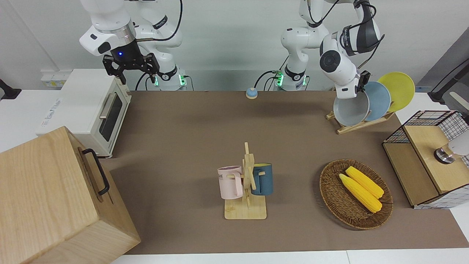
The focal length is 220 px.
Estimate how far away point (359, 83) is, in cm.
87.2
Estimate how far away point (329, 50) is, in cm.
74.6
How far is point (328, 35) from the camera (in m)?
0.797
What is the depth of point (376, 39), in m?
0.713
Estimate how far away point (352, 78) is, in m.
0.810
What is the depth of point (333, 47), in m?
0.750
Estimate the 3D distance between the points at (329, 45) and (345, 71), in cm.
10.6
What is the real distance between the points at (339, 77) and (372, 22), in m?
0.184
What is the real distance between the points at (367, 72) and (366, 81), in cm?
4.2
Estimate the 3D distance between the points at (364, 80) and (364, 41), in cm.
27.3
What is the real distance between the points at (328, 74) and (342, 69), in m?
0.045
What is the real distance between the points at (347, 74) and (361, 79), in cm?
14.0
